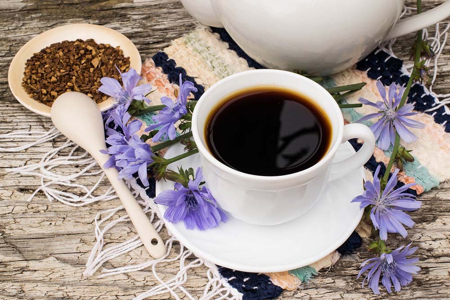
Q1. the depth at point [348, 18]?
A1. 472 mm

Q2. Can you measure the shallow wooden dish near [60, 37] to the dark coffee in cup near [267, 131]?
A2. 238 mm

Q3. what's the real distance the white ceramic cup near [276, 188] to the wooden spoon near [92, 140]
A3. 155 mm

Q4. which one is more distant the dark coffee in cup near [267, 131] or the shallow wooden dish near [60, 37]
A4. the shallow wooden dish

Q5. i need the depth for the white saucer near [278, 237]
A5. 444 mm

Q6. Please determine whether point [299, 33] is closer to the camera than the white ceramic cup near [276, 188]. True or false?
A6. false

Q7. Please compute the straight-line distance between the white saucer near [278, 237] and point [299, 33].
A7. 142 mm

